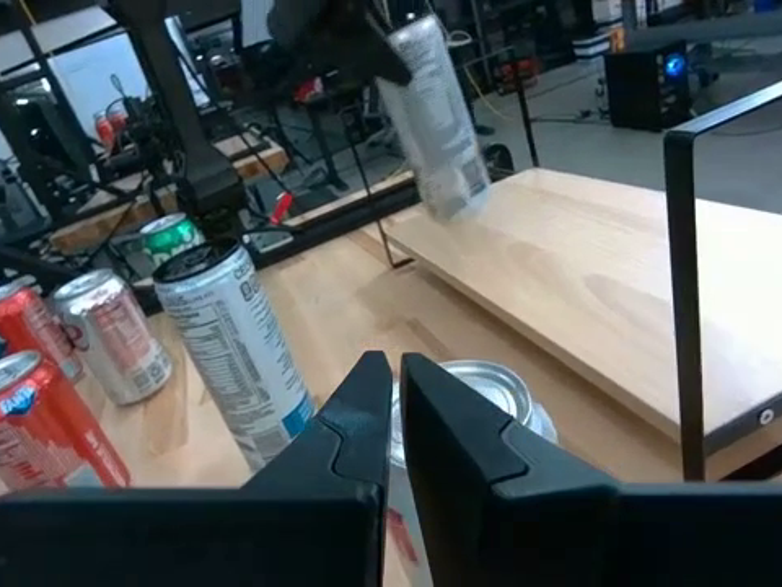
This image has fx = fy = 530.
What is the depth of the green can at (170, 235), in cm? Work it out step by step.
Real size ≈ 6.9 cm
Endpoints: (144, 250), (192, 224)
Size in pixels = √((192 - 144)² + (250 - 224)²) = 55 px
Depth = focal length · real size / size in pixels = 530 · 6.9 / 55 = 66.5 cm
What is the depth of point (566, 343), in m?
0.30
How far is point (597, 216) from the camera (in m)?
0.45
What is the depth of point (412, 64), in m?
0.38
